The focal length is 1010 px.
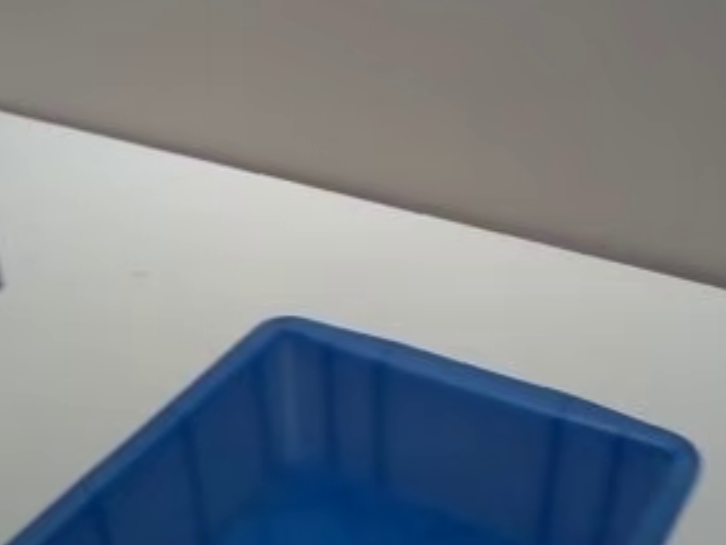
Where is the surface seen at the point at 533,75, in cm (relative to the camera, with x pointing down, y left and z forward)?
(-10.8, -9.5, 56.4)

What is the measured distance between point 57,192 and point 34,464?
25.5 cm

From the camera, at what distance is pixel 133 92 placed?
716mm

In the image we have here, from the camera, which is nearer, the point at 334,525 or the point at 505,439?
the point at 505,439

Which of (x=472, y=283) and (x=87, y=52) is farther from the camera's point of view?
(x=87, y=52)

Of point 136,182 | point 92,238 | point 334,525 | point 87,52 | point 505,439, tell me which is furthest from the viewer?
point 87,52

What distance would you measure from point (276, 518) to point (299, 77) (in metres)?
0.325

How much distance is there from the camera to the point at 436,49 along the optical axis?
1.921 ft

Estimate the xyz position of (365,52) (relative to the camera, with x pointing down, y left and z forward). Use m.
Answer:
(-0.128, -0.002, 0.609)

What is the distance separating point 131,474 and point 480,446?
12.9 cm

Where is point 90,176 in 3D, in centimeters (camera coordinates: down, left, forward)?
(-6.1, 17.7, 67.4)

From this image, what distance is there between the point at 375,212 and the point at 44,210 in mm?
204

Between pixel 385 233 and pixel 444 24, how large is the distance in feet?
0.405

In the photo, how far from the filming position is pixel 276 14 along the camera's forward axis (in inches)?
24.71

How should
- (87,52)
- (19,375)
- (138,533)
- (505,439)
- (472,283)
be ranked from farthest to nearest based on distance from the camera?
(87,52)
(472,283)
(19,375)
(505,439)
(138,533)

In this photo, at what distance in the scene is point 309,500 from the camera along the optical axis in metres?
0.409

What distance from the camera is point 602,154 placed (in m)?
0.565

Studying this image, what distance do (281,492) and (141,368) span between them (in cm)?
12.5

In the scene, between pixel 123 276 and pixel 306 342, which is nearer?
pixel 306 342

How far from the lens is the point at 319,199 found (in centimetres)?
64.8

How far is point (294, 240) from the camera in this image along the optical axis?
0.604 metres

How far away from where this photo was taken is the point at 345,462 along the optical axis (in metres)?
0.416

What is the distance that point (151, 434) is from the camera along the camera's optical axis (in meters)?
0.345
